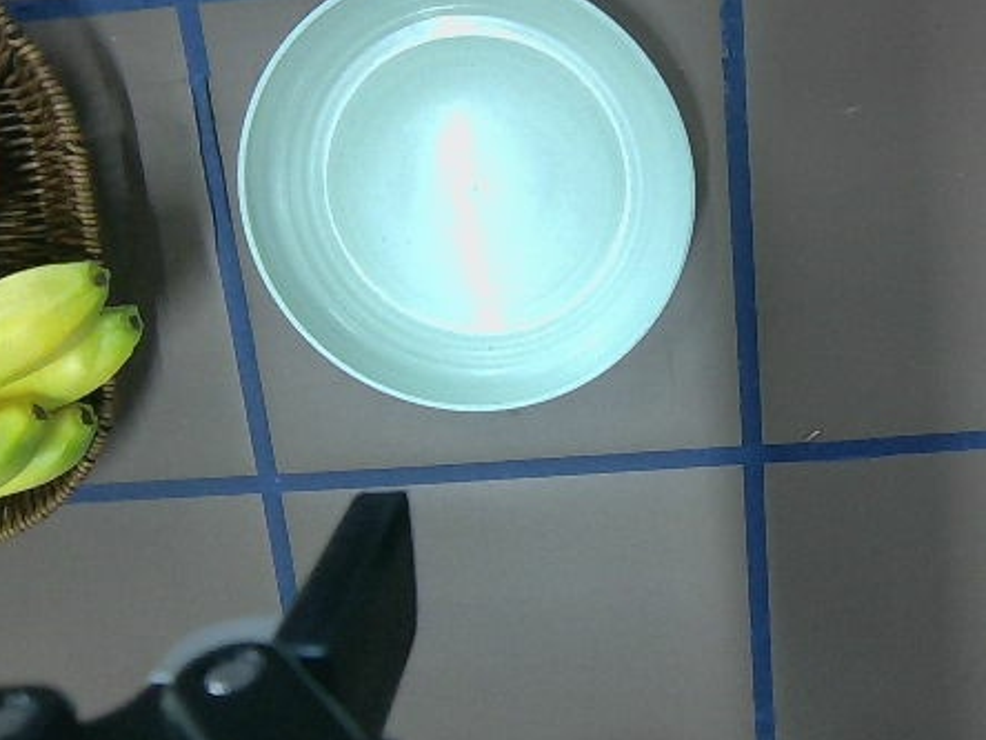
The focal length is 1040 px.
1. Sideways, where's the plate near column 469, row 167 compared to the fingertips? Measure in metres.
Best guess: 0.098 m left.
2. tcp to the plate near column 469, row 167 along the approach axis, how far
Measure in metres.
0.311 m or so.
